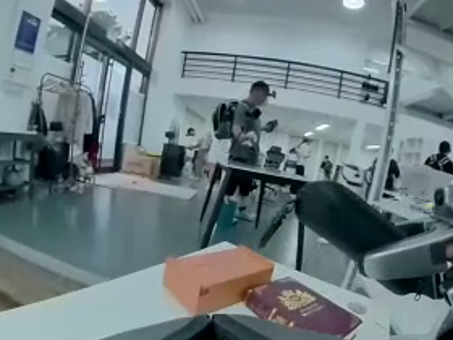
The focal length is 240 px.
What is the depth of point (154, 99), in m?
5.74
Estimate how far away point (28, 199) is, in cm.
246.8
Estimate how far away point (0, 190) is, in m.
2.16
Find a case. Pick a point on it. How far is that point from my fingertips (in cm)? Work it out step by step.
Where the fingertips would meet: at (221, 310), depth ≈ 11.0 cm
Case: at (219, 279), depth ≈ 51.9 cm
Forward = object depth - fingertip depth = 51.9 - 11.0 = 40.9 cm
Right of the fingertips ≈ 2.4 cm
Down from the fingertips ≈ 12.4 cm
Straight-line distance = √(forward² + right² + down²) = √(40.9² + 2.4² + 12.4²) = 42.8 cm
